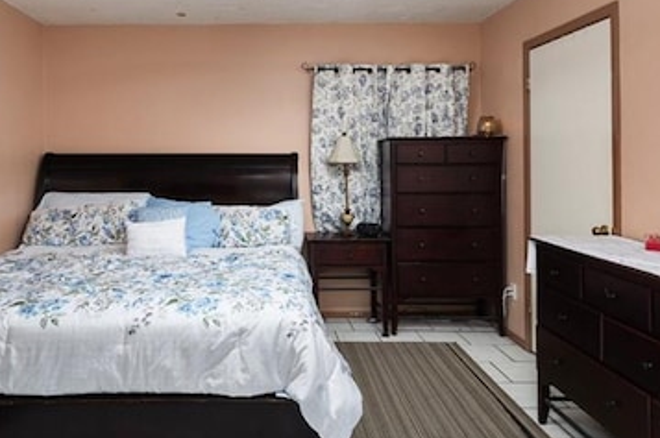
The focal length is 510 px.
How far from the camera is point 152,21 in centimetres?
386

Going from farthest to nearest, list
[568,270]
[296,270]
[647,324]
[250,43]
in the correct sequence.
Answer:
[250,43], [296,270], [568,270], [647,324]

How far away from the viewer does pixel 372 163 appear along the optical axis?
429 centimetres

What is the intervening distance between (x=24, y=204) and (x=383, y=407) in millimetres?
2949

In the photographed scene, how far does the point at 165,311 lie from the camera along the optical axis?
201 cm

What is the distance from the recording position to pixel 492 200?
403cm

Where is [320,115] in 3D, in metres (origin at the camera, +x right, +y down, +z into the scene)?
(-0.09, -0.87, 4.15)

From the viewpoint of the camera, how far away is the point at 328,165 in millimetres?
4235

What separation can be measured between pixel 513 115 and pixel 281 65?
183cm

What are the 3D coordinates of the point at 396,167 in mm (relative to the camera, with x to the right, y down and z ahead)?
(480, -408, 3920)

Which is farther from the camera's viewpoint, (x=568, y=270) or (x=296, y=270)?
(x=296, y=270)

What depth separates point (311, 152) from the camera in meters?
4.20

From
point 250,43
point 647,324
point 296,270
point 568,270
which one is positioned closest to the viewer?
point 647,324

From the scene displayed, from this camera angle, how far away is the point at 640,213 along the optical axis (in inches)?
105

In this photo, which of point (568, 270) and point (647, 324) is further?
point (568, 270)

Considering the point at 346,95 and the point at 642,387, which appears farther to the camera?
the point at 346,95

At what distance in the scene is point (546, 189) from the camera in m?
3.49

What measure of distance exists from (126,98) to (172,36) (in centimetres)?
66

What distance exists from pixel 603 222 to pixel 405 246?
1393mm

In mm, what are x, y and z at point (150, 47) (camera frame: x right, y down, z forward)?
(-1517, -1449, 3981)

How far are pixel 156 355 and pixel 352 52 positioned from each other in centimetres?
311

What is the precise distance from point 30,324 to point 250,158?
2.40 metres

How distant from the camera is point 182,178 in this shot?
3.96 m
